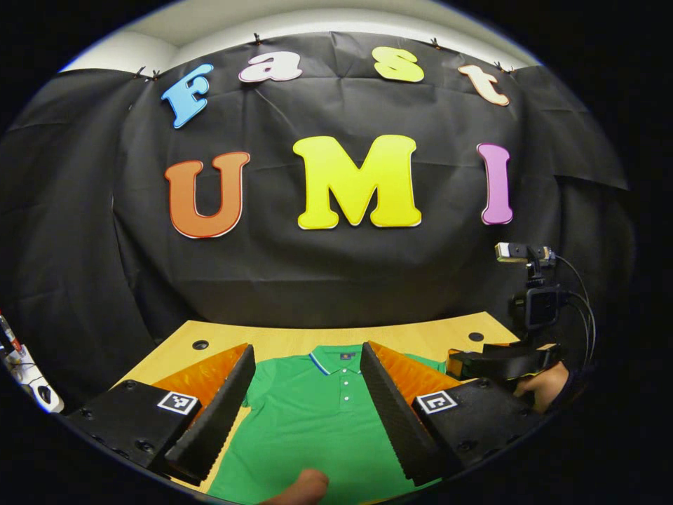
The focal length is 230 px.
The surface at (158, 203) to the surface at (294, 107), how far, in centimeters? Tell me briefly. distance from the surface at (158, 203) to the surface at (294, 107) is roughly 57.1 cm
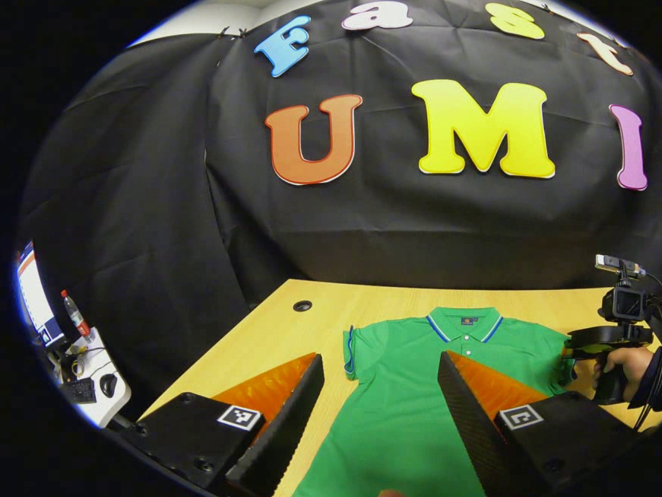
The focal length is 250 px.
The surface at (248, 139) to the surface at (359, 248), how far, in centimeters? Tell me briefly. distance from the surface at (248, 139) to the surface at (359, 248) is roughly 53.6 cm
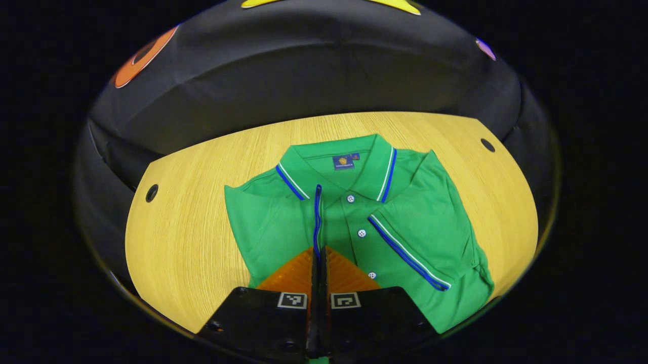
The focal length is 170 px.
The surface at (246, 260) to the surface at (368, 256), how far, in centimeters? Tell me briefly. distance from the surface at (246, 260) to the surface at (368, 256) is roughly 13.7 cm
